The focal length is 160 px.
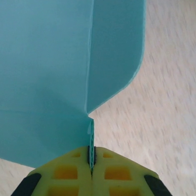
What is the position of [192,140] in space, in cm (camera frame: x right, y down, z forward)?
(14.2, 6.4, 24.8)

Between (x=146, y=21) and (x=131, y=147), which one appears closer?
(x=131, y=147)

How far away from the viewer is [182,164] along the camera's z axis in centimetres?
23.9

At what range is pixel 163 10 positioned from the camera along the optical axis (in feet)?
0.852

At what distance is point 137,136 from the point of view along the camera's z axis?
226 mm

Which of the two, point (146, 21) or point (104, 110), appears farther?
point (146, 21)

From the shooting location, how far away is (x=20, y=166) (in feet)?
0.602

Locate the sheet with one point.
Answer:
(32,68)

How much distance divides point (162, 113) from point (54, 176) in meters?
0.209

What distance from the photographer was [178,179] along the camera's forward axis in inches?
9.24

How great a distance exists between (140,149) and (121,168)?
0.549ft

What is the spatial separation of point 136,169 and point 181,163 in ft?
0.697

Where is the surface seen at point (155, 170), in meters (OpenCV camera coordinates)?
(0.080, 0.101, 0.227)

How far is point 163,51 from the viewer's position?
25.1 cm

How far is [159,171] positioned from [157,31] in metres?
0.207

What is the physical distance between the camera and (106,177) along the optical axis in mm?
66

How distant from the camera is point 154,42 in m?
0.249

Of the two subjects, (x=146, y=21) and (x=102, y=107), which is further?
(x=146, y=21)
